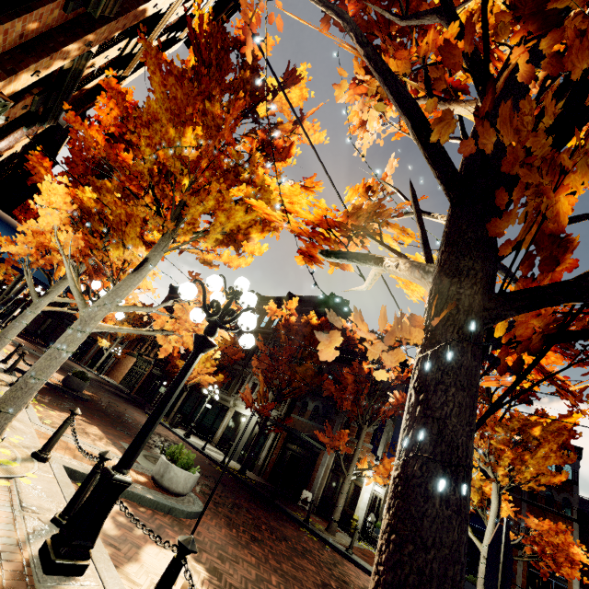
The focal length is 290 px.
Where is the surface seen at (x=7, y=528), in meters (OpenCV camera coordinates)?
(-3.01, 2.46, 3.09)

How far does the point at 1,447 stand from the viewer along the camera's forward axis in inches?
182

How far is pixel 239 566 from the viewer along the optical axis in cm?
536

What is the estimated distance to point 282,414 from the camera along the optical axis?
68.1 feet

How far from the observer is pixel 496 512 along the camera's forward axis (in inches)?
384

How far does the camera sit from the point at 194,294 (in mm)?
3846

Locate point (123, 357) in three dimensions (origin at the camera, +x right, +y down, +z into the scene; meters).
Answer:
(-22.55, 8.33, 38.91)

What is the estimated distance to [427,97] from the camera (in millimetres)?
2352

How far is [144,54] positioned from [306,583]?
35.5ft

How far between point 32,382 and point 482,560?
43.5 ft

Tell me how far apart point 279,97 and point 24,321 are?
975 cm

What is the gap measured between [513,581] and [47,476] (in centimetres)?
3197

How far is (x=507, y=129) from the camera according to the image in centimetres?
89

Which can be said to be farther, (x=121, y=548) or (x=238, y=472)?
(x=238, y=472)

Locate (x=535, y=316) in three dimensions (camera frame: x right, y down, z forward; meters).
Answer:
(1.02, 0.09, 1.24)

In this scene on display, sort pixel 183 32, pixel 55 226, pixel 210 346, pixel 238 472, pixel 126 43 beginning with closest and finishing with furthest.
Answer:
pixel 210 346, pixel 55 226, pixel 126 43, pixel 183 32, pixel 238 472

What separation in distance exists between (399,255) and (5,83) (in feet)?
19.7

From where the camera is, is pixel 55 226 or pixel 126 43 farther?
pixel 126 43

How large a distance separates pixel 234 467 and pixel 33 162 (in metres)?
17.0

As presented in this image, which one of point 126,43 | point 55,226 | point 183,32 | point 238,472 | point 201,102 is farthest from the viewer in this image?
point 238,472

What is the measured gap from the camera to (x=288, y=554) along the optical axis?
24.5 feet

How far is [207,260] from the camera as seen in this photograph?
6.89 meters

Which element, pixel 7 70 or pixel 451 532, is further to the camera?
pixel 7 70
